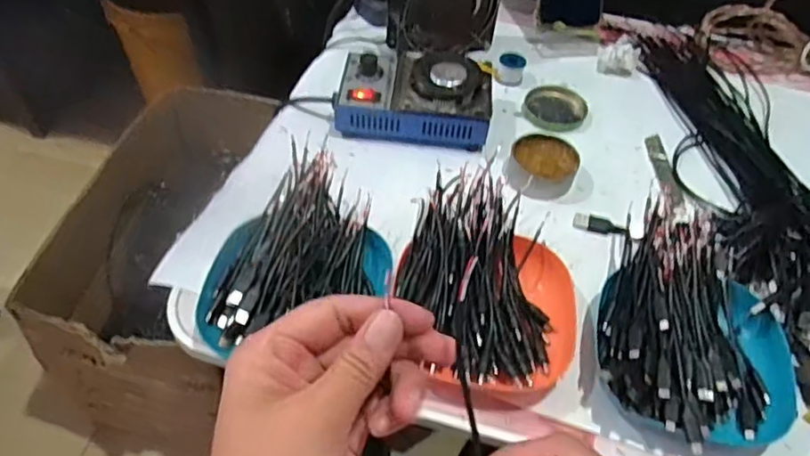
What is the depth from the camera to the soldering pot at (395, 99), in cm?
61.6
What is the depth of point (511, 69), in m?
0.66
